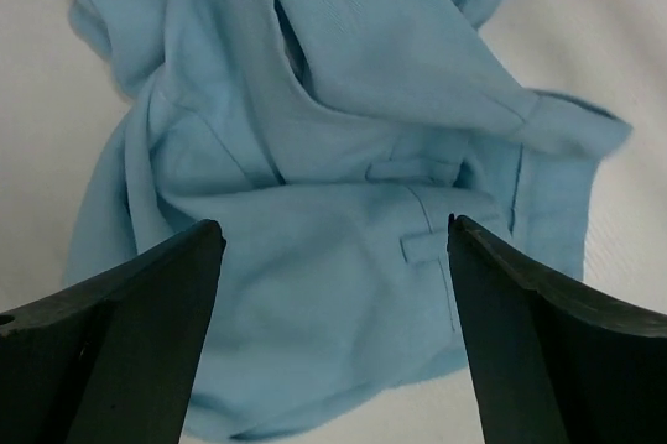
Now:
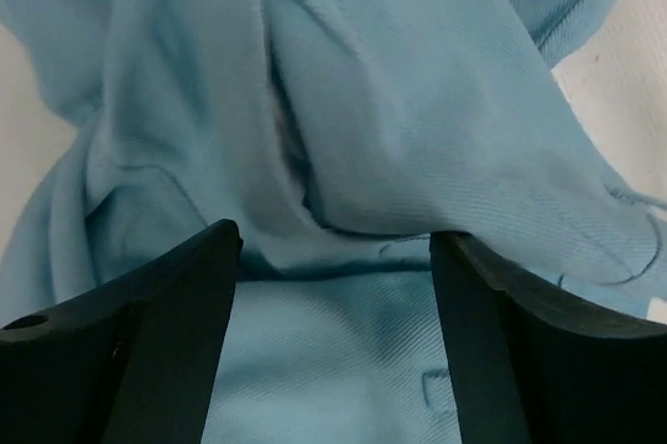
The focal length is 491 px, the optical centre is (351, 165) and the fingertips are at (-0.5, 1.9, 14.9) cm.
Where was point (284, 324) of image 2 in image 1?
[296, 218]
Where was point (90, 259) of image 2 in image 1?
[153, 181]
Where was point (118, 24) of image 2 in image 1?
[172, 6]
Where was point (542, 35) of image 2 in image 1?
[460, 2]
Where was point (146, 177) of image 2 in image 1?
[190, 122]
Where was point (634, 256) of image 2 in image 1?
[521, 106]
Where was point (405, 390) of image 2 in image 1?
[387, 252]
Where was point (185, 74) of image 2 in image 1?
[215, 38]
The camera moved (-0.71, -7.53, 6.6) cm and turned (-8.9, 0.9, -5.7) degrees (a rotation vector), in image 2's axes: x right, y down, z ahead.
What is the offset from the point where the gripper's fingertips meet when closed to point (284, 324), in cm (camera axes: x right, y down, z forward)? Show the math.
In image 1: (296, 218)
Lens distortion: small
Corrected for the turn = (296, 218) rotated by (8.9, -0.9, 5.7) degrees = (287, 136)
Shift in y = 136 - 324 = -188 px
Pixels from centre = 136 - 165 = -29 px
Depth = (focal length * move down - pixels from centre * move ahead) / shift = (491 * (-7.53) - (-29) * 6.6) / (-188) = (-3697.23 - (-191.4)) / (-188) = -3505.83 / (-188) = 18.6 cm
Right of the camera = (x - centre x) * depth / focal length = (284 - 351) * 18.6 / 491 = -2.5 cm
Down from the camera = (y - centre y) * depth / focal length = (324 - 165) * 18.6 / 491 = 6.0 cm
Offset = (right, down, depth) - fingertips = (-2.5, 6.0, 18.6) - (-0.5, 1.9, 14.9) = (-2.0, 4.1, 3.7) cm
Would the fingertips close on that exact spot? no
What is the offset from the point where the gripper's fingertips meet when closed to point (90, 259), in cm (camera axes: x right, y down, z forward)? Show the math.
In image 1: (153, 181)
Lens distortion: small
Corrected for the turn = (153, 181) rotated by (8.9, -0.9, 5.7) degrees = (145, 84)
Shift in y = 84 - 259 = -175 px
Pixels from centre = 84 - 165 = -81 px
Depth = (focal length * move down - pixels from centre * move ahead) / shift = (491 * (-7.53) - (-81) * 6.6) / (-175) = (-3697.23 - (-534.6)) / (-175) = -3162.63 / (-175) = 18.1 cm
Right of the camera = (x - centre x) * depth / focal length = (90 - 351) * 18.1 / 491 = -9.6 cm
Down from the camera = (y - centre y) * depth / focal length = (259 - 165) * 18.1 / 491 = 3.5 cm
Offset = (right, down, depth) - fingertips = (-9.6, 3.5, 18.1) - (-0.5, 1.9, 14.9) = (-9.1, 1.6, 3.2) cm
Would the fingertips close on that exact spot? no
